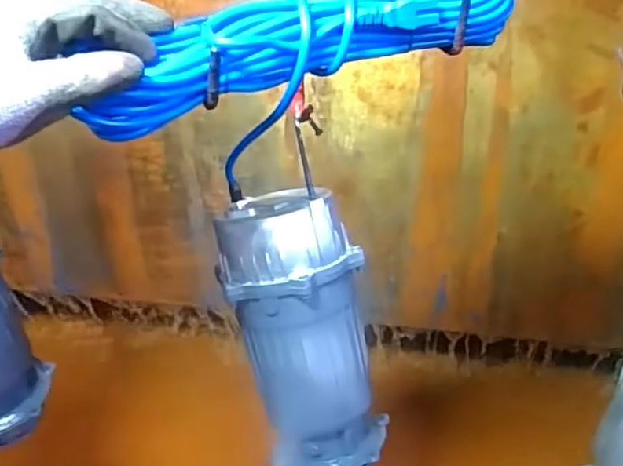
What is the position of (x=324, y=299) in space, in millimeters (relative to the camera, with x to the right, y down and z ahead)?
(15, 71, 631)

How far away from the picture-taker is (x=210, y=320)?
1.825m

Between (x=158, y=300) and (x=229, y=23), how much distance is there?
1.276 m

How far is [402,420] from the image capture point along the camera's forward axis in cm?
162.6

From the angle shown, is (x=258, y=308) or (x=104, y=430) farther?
(x=104, y=430)

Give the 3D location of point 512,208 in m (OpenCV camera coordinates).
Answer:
(0.450, -0.056, 1.309)

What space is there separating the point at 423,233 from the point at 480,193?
160 millimetres

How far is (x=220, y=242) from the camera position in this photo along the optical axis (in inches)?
24.65

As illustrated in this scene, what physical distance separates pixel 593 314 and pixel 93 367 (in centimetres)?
137.8

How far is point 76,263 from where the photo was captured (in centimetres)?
163.2

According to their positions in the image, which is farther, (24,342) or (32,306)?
(32,306)

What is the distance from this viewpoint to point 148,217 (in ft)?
5.003

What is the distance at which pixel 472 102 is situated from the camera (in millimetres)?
1263

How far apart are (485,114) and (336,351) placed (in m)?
0.804

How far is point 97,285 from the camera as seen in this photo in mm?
1658

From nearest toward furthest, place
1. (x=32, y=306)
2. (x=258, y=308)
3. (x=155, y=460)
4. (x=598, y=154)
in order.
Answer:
(x=258, y=308)
(x=598, y=154)
(x=155, y=460)
(x=32, y=306)

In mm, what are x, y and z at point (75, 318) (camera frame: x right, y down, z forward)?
(-722, 265, 1898)

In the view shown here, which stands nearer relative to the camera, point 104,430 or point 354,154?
point 354,154

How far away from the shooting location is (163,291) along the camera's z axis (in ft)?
5.343

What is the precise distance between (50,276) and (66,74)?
1407 mm

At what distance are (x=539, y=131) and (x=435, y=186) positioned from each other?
0.823 feet

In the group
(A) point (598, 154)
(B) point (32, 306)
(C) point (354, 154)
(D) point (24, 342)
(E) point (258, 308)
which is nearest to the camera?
(E) point (258, 308)

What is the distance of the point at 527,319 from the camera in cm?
139.3
